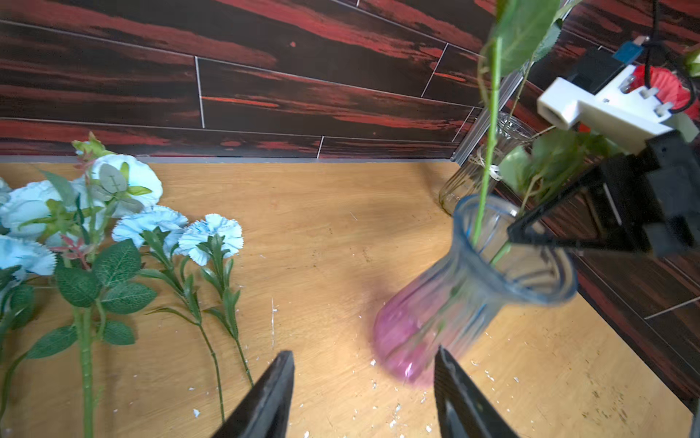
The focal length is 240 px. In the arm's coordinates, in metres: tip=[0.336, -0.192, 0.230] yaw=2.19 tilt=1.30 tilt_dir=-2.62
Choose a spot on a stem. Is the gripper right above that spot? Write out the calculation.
Stem: pixel (200, 323)
Where the gripper would land: below the picture
Gap right in the picture ≈ -0.113 m
Gap up in the picture ≈ 0.093 m
Picture right, in the arm's axes = (cos(yaw), sin(yaw)) = (cos(2.19), sin(2.19)) = (-0.580, 0.814)
Picture up, in the arm's axes = (-sin(yaw), cos(yaw)) = (-0.814, -0.580)
Move = gap right × picture right + gap up × picture up = -0.113 × (-0.580, 0.814) + 0.093 × (-0.814, -0.580) = (-0.010, -0.146) m
Target = tip + move = (0.336, -0.192) + (-0.010, -0.146) = (0.326, -0.338) m
Distance to move = √((-0.010)² + (-0.146)²) = 0.146 m
Lined up (within 0.02 m)? 0.146 ≥ 0.02, so no
